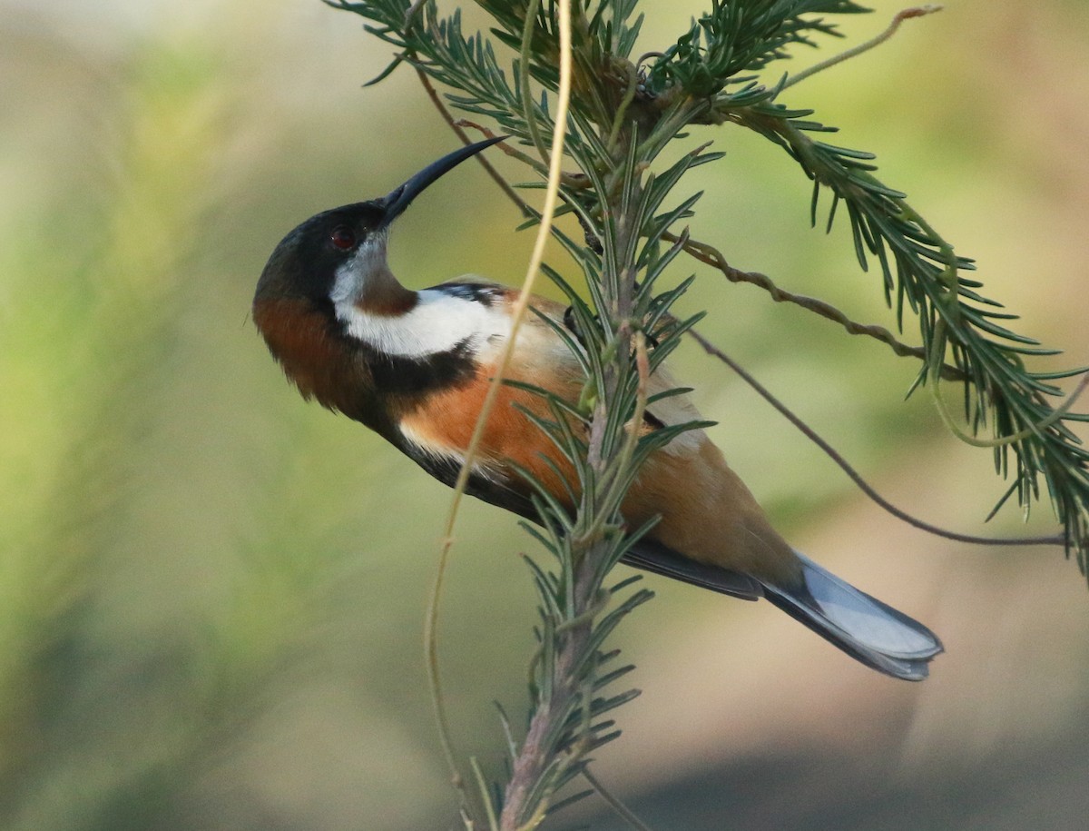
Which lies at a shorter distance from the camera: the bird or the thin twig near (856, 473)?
The thin twig
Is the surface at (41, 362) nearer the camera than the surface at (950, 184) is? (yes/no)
Yes
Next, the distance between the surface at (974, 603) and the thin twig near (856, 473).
Approx. 5.9 inches
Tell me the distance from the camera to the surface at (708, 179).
Approx. 13.7 inches
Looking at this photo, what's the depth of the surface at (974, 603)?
Approx. 13.7 inches
